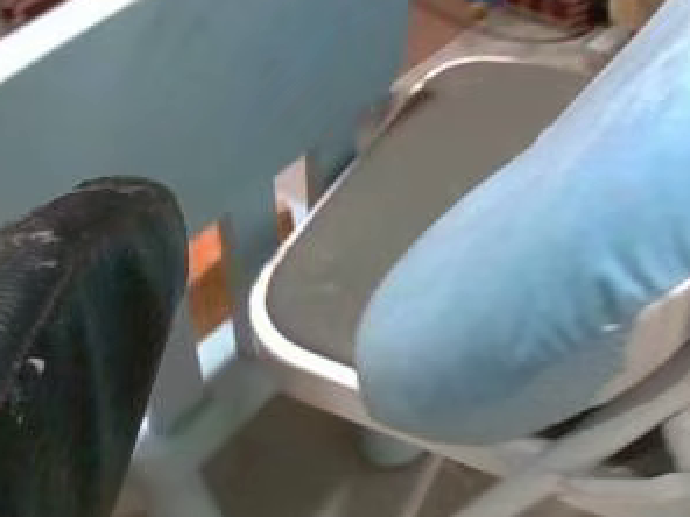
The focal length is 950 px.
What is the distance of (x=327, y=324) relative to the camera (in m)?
0.61

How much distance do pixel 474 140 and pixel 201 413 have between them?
295mm

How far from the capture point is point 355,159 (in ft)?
2.40

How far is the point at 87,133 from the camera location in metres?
0.51

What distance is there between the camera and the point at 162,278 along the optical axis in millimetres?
95

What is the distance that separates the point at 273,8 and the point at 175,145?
0.10 m

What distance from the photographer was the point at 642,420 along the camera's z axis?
0.44m

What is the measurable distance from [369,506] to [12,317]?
3.067 feet

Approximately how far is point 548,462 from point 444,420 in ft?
0.27

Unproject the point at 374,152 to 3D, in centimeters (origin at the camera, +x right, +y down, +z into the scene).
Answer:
(2.3, -8.3, 73.6)

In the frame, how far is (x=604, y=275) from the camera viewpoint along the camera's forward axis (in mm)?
355

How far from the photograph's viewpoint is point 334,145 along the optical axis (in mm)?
707

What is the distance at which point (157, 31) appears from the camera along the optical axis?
51.3 cm

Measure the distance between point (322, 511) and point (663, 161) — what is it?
2.303 feet

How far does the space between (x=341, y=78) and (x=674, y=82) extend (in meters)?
0.33

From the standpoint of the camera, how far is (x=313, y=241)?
66.9 centimetres

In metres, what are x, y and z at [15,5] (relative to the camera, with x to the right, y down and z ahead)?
(-0.277, -0.214, 0.803)

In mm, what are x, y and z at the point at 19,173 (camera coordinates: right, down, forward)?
(-162, -43, 486)
